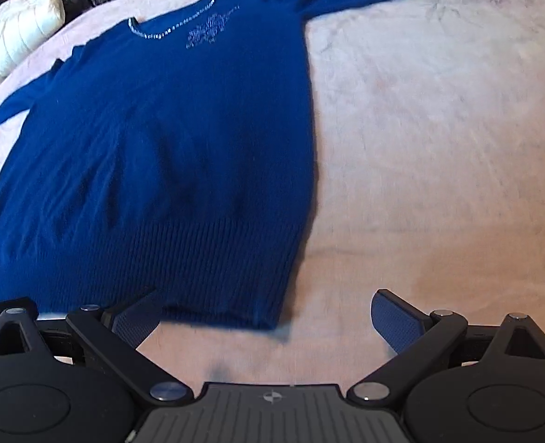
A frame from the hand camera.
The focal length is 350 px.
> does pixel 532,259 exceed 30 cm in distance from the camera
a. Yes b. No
b
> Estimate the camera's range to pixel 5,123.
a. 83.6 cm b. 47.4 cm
b
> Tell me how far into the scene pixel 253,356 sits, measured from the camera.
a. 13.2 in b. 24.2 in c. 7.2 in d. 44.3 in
c
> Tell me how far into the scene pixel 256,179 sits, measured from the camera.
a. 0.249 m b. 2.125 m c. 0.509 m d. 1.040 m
a
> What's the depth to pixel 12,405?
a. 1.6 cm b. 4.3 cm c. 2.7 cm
b
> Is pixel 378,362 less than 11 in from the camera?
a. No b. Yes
b
